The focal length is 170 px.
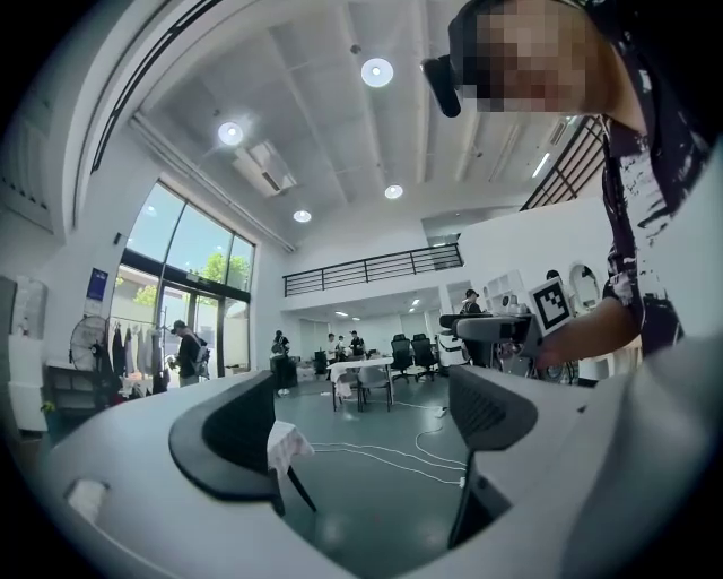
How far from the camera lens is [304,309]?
5705 mm

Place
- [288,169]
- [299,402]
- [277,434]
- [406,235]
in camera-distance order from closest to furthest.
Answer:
[277,434]
[299,402]
[288,169]
[406,235]

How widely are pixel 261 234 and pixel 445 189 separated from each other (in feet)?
22.15

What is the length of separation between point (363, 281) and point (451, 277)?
269.2 centimetres

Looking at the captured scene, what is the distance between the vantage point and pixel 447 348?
3.65 metres

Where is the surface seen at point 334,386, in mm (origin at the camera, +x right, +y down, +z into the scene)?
(-442, 1672, 2705)

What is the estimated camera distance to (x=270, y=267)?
5.43 metres

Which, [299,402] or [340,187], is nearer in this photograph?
[299,402]

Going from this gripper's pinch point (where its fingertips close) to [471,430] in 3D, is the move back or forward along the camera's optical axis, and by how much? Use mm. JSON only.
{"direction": "back", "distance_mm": 56}

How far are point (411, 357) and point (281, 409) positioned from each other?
10.507ft

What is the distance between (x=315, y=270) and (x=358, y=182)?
130.03 inches

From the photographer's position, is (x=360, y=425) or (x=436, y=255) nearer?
(x=360, y=425)

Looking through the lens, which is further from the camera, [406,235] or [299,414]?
[406,235]

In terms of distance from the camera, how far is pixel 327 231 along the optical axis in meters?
6.14

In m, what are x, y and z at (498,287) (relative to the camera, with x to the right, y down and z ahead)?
(2.745, -0.034, 2.854)

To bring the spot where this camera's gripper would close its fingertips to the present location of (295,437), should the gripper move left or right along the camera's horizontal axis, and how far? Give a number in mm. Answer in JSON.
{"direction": "left", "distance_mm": 393}

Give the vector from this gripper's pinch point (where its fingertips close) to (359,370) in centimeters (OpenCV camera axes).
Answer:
(-2.0, 127.5, 253.7)

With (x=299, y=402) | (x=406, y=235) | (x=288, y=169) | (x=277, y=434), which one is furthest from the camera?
(x=406, y=235)

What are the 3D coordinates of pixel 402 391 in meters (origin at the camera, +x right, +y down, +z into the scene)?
(0.857, 2.084, 3.120)

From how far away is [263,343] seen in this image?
15.092 ft

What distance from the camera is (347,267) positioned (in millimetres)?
5566

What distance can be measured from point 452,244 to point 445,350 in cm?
340.0

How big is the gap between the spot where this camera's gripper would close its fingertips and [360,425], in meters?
2.57

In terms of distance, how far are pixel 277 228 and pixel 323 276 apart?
2413 millimetres

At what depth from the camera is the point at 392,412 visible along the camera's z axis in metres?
2.25

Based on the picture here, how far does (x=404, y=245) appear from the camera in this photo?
531.1 cm

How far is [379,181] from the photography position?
5095mm
